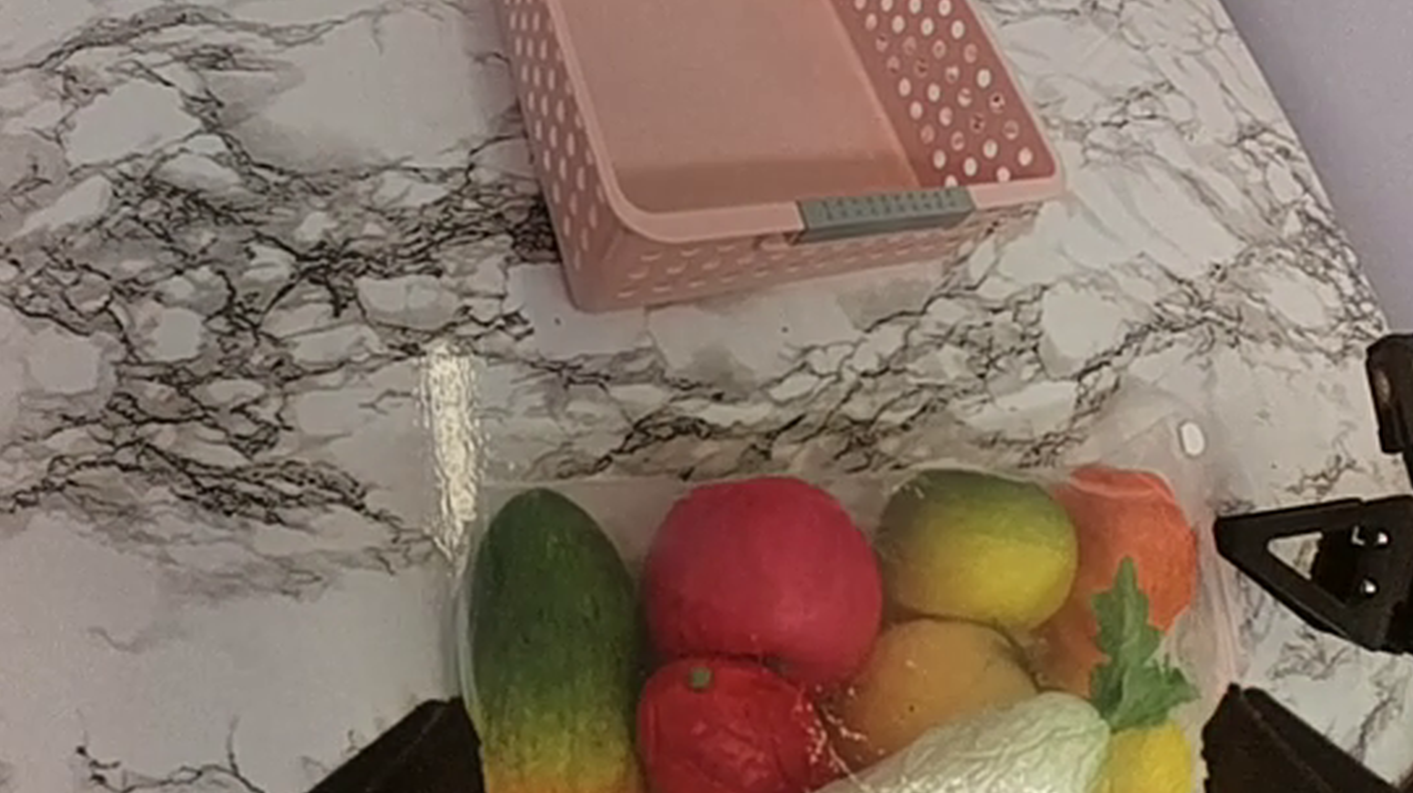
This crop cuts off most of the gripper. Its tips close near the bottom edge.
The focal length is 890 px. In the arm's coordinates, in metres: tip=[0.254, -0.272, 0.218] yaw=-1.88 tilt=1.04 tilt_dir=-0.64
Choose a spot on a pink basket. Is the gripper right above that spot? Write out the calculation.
Pink basket: pixel (770, 95)
Going straight down, the gripper lands at: (577, 756)
Offset right in the picture ≈ 0.072 m
Offset up in the picture ≈ 0.303 m
Picture right, in the arm's axes = (cos(yaw), sin(yaw)) = (cos(-1.88), sin(-1.88)) = (-0.304, -0.953)
Picture up, in the arm's axes = (-sin(yaw), cos(yaw)) = (0.953, -0.304)
Move = offset right · picture right + offset up · picture up = 0.072 · (-0.304, -0.953) + 0.303 · (0.953, -0.304) = (0.267, -0.161) m
Goal = tip + move = (0.254, -0.272) + (0.267, -0.161) = (0.521, -0.433) m
Distance to move = √(0.267² + (-0.161)²) = 0.312 m
Lined up (within 0.02 m)? 0.312 ≥ 0.02, so no
